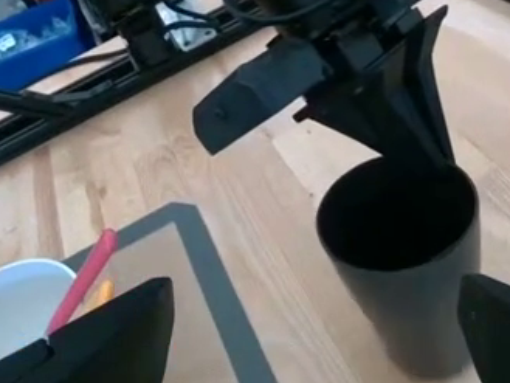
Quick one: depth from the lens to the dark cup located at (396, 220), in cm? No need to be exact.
29 cm
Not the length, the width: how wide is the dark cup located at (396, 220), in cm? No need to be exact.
7 cm
